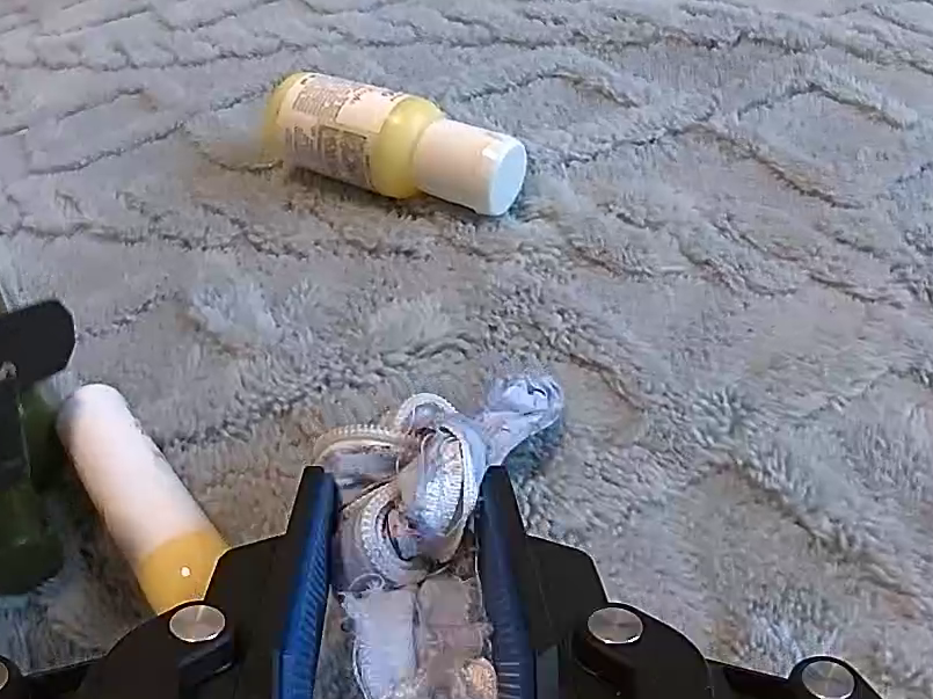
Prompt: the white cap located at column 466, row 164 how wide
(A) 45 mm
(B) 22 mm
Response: B

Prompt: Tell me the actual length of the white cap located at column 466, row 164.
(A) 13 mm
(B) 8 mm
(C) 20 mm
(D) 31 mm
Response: D

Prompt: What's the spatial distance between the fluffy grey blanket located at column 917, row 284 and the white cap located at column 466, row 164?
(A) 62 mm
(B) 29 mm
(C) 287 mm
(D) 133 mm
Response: D

